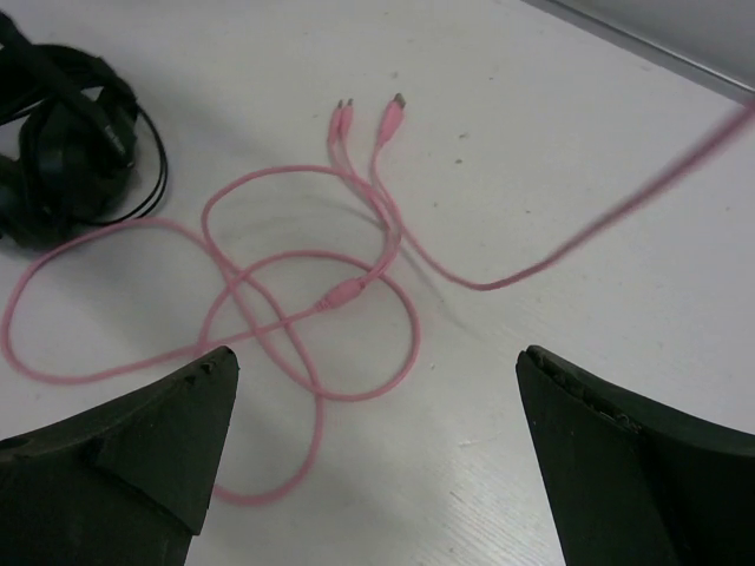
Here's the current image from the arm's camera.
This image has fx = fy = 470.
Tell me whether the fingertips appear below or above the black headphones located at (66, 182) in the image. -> below
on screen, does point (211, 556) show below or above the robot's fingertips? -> below
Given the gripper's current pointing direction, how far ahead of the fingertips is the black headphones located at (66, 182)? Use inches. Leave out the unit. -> 6.8
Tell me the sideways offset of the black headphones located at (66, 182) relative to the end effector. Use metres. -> left 0.205
